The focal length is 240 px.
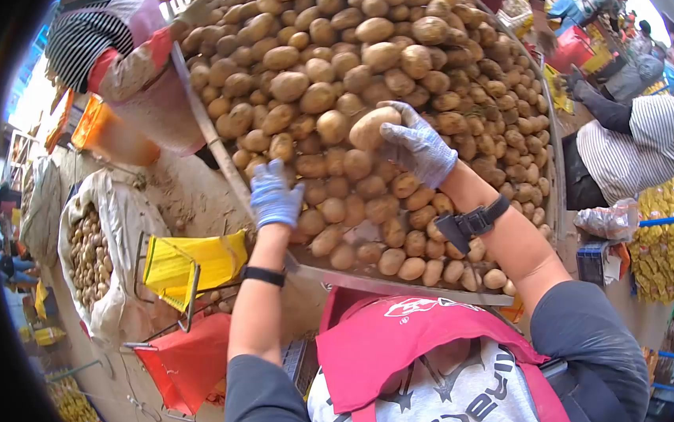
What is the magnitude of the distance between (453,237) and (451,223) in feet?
0.071

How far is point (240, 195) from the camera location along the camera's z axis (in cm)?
46.7

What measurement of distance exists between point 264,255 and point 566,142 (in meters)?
0.936

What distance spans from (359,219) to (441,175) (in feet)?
0.757

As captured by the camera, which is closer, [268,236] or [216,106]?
[268,236]

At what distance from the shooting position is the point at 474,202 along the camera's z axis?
0.286m

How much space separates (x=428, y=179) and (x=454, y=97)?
25.7cm

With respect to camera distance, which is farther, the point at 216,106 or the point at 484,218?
the point at 216,106

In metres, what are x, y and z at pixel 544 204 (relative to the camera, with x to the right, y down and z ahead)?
(0.658, -0.016, 0.564)

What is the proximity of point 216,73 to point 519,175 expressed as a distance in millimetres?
813

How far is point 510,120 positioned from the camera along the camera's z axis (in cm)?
51.1

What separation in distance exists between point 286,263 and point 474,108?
559 mm

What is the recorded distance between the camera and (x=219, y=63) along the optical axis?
0.439m

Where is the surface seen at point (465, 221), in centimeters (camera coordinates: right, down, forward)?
(17.9, 1.6, 30.6)

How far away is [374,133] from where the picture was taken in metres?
0.318

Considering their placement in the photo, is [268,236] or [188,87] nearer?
[268,236]

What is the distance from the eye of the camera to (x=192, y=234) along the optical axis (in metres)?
1.364

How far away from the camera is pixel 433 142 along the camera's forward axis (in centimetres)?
28.6

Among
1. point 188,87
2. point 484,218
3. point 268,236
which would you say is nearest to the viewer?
point 484,218

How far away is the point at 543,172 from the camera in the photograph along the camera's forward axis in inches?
21.71

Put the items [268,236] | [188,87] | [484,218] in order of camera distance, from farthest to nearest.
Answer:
[188,87]
[268,236]
[484,218]

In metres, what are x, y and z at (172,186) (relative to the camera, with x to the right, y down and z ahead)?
(-1.151, -0.151, 1.394)

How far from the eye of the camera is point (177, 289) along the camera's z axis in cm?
73.1
